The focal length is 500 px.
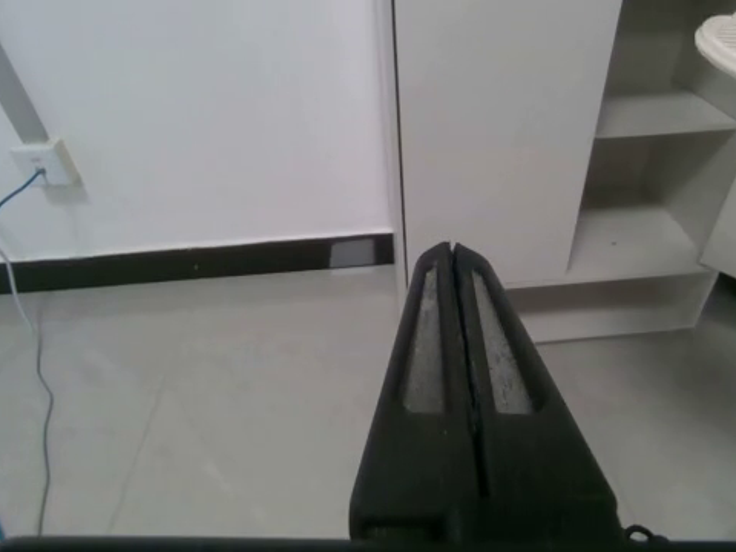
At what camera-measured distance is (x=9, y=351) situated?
2.814 feet

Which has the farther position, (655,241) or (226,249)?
(226,249)

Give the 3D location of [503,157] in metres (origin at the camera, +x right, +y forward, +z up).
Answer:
(0.157, 0.572, 0.138)

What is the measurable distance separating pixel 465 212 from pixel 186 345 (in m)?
0.505

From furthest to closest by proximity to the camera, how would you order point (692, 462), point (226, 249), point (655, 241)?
point (226, 249) > point (655, 241) > point (692, 462)

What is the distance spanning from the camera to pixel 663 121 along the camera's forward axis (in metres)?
0.622

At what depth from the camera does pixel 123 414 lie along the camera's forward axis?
746 millimetres

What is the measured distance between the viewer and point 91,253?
0.923m

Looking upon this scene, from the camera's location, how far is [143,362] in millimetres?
815

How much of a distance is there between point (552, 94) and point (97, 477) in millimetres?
731

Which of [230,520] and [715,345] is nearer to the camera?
[230,520]

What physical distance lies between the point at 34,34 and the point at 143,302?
1.405 feet

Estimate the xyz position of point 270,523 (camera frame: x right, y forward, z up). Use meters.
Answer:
(-0.116, 0.605, -0.296)

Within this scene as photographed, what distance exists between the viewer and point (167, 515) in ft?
2.052

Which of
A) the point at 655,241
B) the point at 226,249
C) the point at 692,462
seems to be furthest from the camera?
the point at 226,249

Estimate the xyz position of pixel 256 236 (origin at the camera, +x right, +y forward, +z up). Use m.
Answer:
(-0.196, 0.913, 0.069)

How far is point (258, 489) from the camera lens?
64.0 centimetres

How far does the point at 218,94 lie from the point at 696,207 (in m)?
0.726

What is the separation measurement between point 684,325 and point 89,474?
0.900 m

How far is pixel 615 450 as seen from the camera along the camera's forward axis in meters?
0.634

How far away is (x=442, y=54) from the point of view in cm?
49.9

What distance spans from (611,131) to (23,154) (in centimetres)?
84.3

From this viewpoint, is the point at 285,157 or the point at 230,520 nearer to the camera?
the point at 230,520
